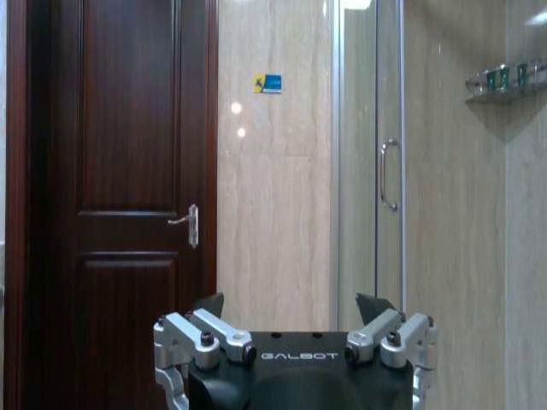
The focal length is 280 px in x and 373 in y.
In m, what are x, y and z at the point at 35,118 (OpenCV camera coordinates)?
(-0.999, -0.273, 1.132)

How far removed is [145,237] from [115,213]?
0.156 m

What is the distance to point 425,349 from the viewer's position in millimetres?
160

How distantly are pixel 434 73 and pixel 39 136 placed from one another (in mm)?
1810

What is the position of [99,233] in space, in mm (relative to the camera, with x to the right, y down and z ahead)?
(-794, 90, 1224)

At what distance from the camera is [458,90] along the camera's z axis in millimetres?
1361

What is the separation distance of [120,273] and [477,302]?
1.692 metres

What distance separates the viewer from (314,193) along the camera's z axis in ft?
4.106

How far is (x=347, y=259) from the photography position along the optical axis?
4.026 ft

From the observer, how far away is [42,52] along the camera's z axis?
3.839ft

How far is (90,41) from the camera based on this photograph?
4.082 ft

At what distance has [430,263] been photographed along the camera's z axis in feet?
4.353

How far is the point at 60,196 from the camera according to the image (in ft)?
3.961

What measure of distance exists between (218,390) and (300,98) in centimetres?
122.6

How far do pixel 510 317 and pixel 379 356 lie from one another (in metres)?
1.653

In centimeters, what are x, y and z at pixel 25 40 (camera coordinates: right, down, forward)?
(-101.1, -49.8, 110.4)

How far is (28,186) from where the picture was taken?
43.37 inches

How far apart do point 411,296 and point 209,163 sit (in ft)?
3.383
